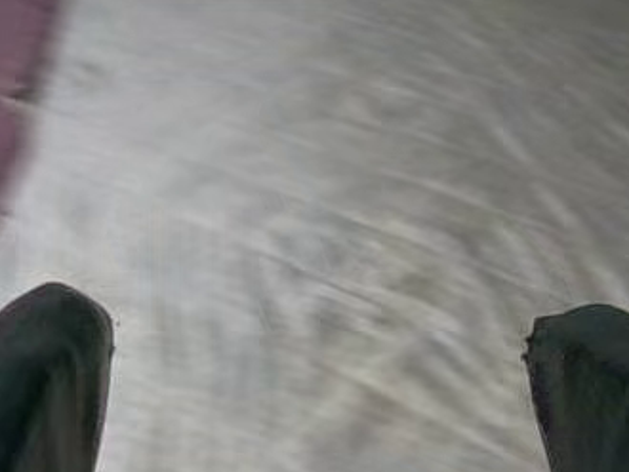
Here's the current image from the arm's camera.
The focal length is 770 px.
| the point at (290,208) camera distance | 77.5 centimetres. |
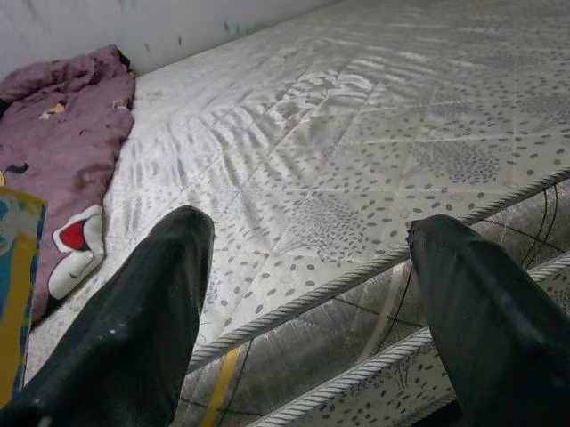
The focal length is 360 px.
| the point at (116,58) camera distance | 119.9 centimetres. |
